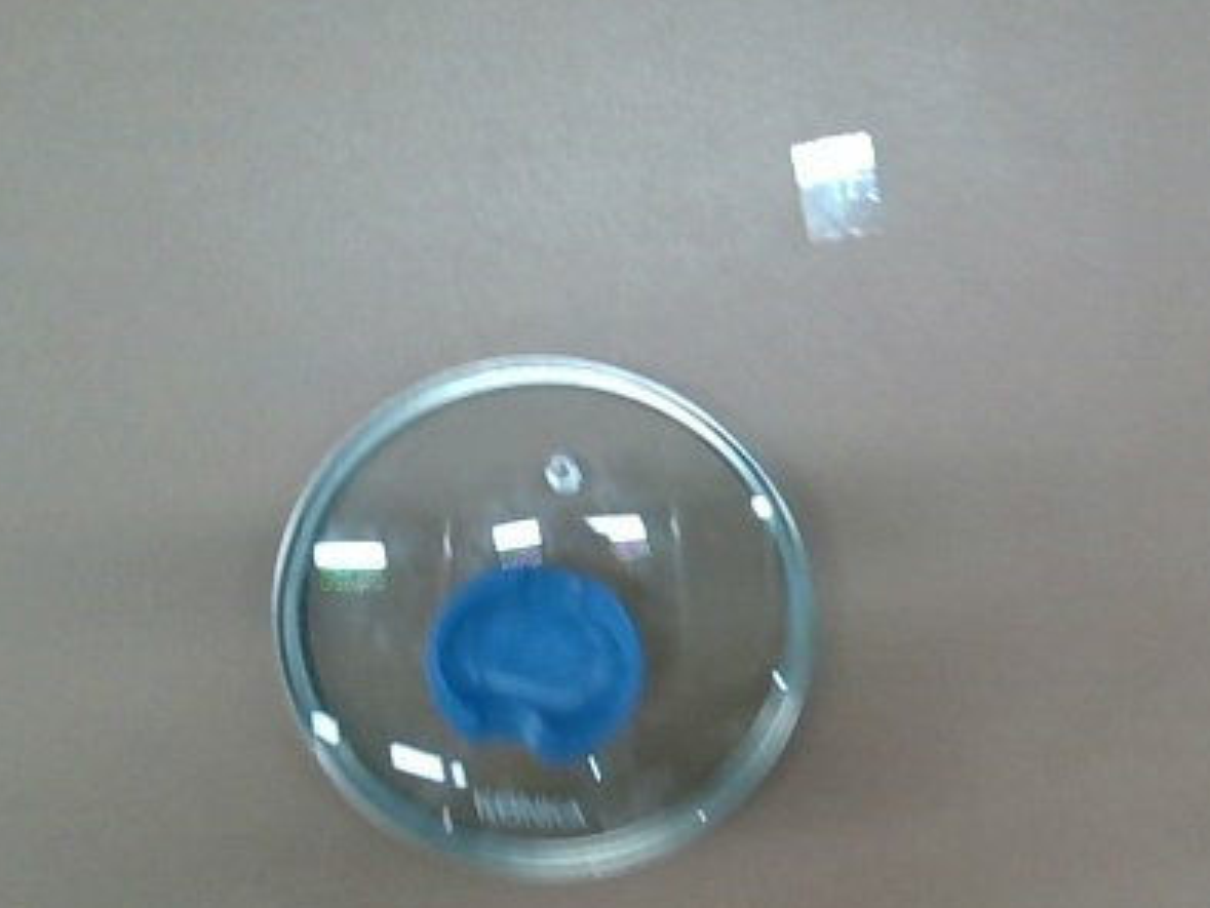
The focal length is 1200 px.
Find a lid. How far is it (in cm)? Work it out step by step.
Position in the image: (540, 595)
Edge pixels: (275, 618), (811, 618)
Apparent size = 811 − 275 = 536 px
Real size ≈ 17.0 cm
Depth = focal length × real size ÷ apparent size = 1200 × 17.0 ÷ 536 = 38.1 cm
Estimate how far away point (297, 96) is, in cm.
35.3
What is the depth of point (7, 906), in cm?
38.9
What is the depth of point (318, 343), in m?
0.367
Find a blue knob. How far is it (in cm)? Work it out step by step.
Position in the image: (534, 663)
Edge pixels: (433, 630), (640, 690)
Apparent size = √((640 − 433)² + (690 − 630)²) = 216 px
Real size ≈ 6.2 cm
Depth = focal length × real size ÷ apparent size = 1200 × 6.2 ÷ 216 = 34.4 cm
